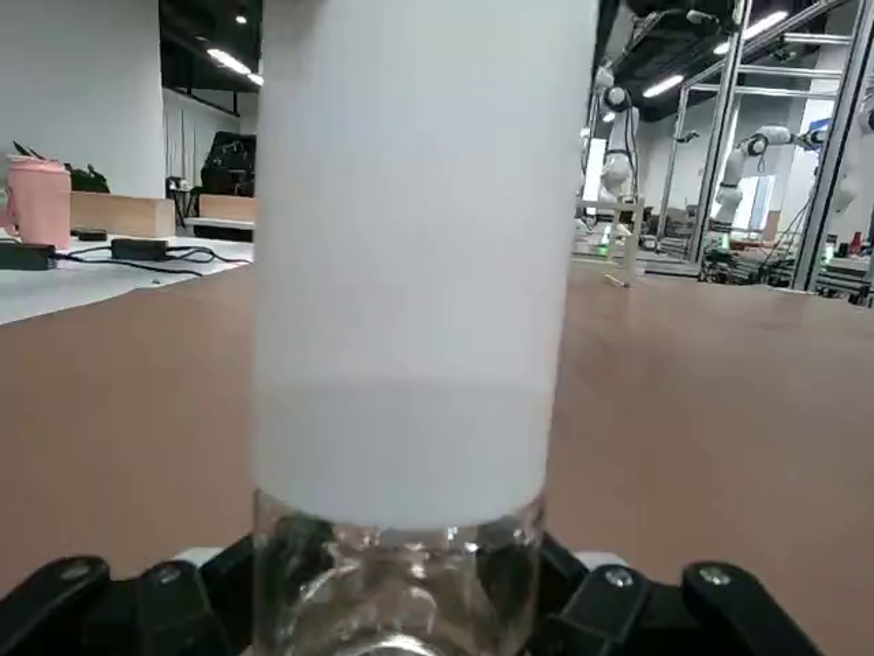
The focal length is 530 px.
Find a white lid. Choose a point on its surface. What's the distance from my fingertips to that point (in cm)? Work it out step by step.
Where the fingertips would meet: pixel (411, 507), depth ≈ 15.6 cm
White lid: pixel (417, 246), depth ≈ 7.7 cm
Forward = object depth − fingertip depth = 7.7 − 15.6 = -7.9 cm
Right of the fingertips ≈ 0.5 cm
Down from the fingertips ≈ -6.4 cm
Total distance = √(forward² + right² + down²) = √((-7.9)² + 0.5² + (-6.4)²) = 10.2 cm
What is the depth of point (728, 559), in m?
0.21
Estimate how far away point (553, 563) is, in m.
0.11
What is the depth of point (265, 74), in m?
0.08
